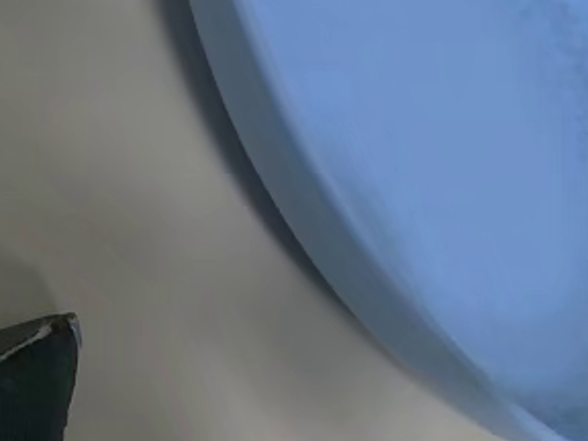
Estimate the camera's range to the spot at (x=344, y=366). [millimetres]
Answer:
The camera is 136 millimetres from the spot at (x=344, y=366).
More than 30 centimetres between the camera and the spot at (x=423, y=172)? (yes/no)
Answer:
no
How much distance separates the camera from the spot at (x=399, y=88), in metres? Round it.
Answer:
Roughly 0.18 metres from the viewpoint.
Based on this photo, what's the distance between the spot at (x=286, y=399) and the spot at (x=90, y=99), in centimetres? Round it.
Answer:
Roughly 5 centimetres in a straight line.
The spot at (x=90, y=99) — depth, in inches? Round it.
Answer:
I'd estimate 5 inches.
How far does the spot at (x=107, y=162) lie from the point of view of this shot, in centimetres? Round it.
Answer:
Roughly 12 centimetres.
